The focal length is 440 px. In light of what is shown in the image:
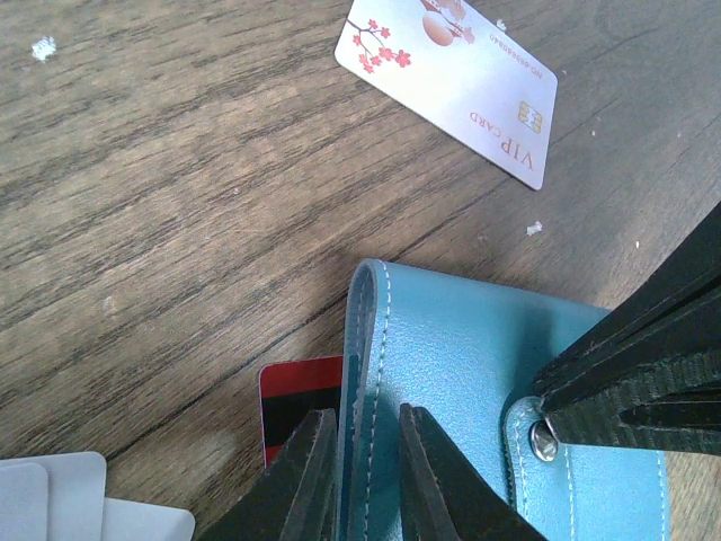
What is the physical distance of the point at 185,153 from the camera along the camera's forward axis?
0.332ft

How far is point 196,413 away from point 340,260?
0.050m

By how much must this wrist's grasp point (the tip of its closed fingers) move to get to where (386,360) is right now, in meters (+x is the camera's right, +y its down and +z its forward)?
(0.004, -0.016, 0.002)

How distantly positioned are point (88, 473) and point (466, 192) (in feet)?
0.398

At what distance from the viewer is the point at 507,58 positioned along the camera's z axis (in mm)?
162

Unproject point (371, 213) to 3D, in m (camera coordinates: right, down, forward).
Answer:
(0.002, -0.017, 0.123)

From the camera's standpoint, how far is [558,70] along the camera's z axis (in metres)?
0.177

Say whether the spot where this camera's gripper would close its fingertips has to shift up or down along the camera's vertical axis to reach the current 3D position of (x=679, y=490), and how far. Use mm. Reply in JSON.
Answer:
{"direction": "down", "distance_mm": 49}

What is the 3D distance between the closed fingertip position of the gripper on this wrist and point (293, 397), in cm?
2.0

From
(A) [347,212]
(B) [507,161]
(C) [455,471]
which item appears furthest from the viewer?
(B) [507,161]

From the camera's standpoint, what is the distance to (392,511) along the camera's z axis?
9.1cm

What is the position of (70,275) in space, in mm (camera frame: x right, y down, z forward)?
(-59, 0, 87)

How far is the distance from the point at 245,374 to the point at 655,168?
202 millimetres

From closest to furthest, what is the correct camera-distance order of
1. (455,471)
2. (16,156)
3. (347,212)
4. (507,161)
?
1. (455,471)
2. (16,156)
3. (347,212)
4. (507,161)

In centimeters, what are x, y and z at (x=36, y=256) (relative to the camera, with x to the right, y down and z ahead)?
(-6.4, -0.3, 8.5)

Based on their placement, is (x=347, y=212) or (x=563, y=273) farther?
(x=563, y=273)

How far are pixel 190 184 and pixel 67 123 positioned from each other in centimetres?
2.7

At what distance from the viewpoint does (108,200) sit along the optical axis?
0.302ft

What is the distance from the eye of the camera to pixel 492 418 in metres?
0.106

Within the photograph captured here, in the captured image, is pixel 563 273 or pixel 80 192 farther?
pixel 563 273

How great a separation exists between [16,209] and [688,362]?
134mm

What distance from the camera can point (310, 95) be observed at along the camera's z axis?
0.393 ft

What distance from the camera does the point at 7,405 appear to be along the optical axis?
79 millimetres

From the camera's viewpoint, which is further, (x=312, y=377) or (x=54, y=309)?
(x=312, y=377)

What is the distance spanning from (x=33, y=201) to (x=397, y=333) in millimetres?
79

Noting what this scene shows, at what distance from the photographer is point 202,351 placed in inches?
3.78

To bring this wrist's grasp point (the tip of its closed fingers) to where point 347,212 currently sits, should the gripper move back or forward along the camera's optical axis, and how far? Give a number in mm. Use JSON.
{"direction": "forward", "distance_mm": 24}
